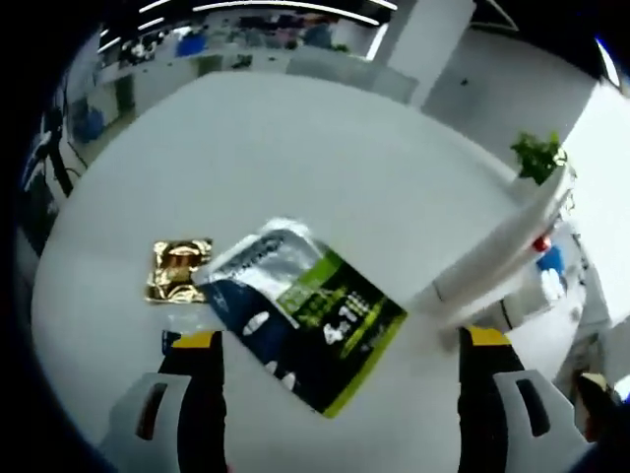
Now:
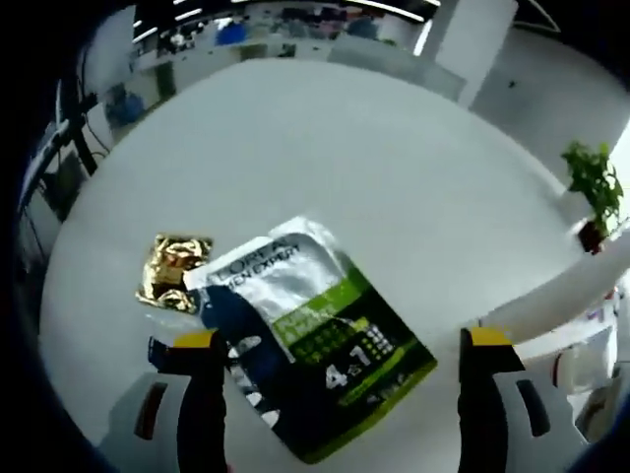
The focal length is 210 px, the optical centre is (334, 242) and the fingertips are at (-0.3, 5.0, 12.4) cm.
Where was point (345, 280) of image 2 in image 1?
[323, 260]
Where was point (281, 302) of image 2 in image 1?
[278, 282]
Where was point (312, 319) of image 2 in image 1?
[305, 291]
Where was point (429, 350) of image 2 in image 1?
[399, 304]
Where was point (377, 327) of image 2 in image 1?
[355, 291]
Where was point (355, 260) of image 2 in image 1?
[330, 244]
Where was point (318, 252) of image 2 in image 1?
[299, 242]
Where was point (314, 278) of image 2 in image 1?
[300, 261]
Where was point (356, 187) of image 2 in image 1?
[322, 188]
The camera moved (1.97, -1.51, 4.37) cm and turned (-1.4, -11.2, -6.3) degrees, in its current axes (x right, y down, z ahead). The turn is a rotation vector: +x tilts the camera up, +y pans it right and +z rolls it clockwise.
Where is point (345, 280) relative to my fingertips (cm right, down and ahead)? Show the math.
In image 1: (323, 260)
Lens distortion: small
With the camera's turn undone = (323, 260) rotated by (1.4, 11.2, 6.3) degrees = (363, 256)
Parallax in y = 256 - 280 = -24 px
Pixels from centre = 256 - 242 = 14 px
Depth = (focal length * move down - pixels from centre * move ahead) / parallax = (210 * (-1.51) - 14 * 4.37) / (-24) = (-317.1 - 61.18) / (-24) = -378.28 / (-24) = 15.8 cm
Right of the camera = (x - centre x) * depth / focal length = (345 - 334) * 15.8 / 210 = 0.8 cm
Down from the camera = (y - centre y) * depth / focal length = (280 - 242) * 15.8 / 210 = 2.9 cm
Offset = (right, down, depth) - fingertips = (0.8, 2.9, 15.8) - (-0.3, 5.0, 12.4) = (1.1, -2.1, 3.4) cm
Is that point where the fingertips would close? no
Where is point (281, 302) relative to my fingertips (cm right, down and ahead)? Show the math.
In image 1: (278, 282)
Lens distortion: small
With the camera's turn undone = (278, 282) rotated by (1.4, 11.2, 6.3) degrees = (317, 272)
Parallax in x = 317 - 281 = 36 px
Pixels from centre = 317 - 334 = -17 px
Depth = (focal length * move right - pixels from centre * move ahead) / parallax = (210 * 1.97 - (-17) * 4.37) / 36 = (413.7 - (-74.29)) / 36 = 487.99 / 36 = 13.6 cm
Right of the camera ≈ -3.7 cm
Down from the camera ≈ 4.1 cm
Offset = (right, down, depth) - fingertips = (-3.7, 4.1, 13.6) - (-0.3, 5.0, 12.4) = (-3.4, -0.9, 1.2) cm
Is that point where the fingertips would close? maybe
